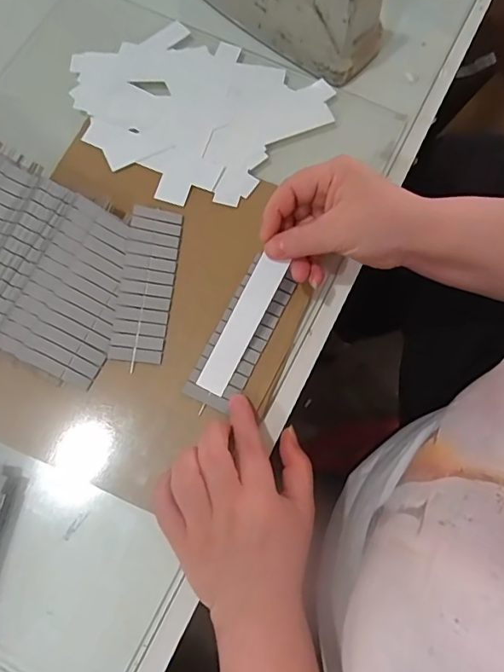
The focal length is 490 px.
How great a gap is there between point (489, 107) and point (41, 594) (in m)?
1.071

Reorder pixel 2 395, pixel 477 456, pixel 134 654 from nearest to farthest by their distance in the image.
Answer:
pixel 477 456, pixel 134 654, pixel 2 395

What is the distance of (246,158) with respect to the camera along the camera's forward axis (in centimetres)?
41.4

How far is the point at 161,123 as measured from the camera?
420 mm

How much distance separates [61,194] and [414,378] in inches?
17.37

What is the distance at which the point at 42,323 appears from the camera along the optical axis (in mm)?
352

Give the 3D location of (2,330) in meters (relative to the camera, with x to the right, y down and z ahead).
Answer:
(-0.176, -0.004, 0.343)

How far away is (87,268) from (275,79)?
0.243 meters

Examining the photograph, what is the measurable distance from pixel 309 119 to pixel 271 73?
0.059 metres

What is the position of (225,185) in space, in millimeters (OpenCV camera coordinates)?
(-22, -126, 406)

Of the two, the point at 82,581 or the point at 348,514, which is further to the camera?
the point at 348,514

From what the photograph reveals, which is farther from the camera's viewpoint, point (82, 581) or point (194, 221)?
point (194, 221)

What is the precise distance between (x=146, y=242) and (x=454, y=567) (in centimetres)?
29.8

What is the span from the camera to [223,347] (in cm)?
36.8

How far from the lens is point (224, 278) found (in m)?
0.388

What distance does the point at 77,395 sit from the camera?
0.356m

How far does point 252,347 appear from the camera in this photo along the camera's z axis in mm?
369

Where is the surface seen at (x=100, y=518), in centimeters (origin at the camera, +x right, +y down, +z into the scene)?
(-10.6, 12.8, 34.2)

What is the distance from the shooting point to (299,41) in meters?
0.432

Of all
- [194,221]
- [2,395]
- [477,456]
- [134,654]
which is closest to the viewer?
[477,456]

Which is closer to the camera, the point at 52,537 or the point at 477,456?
the point at 477,456

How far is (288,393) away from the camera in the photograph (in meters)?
0.375

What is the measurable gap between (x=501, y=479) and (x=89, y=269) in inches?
11.96
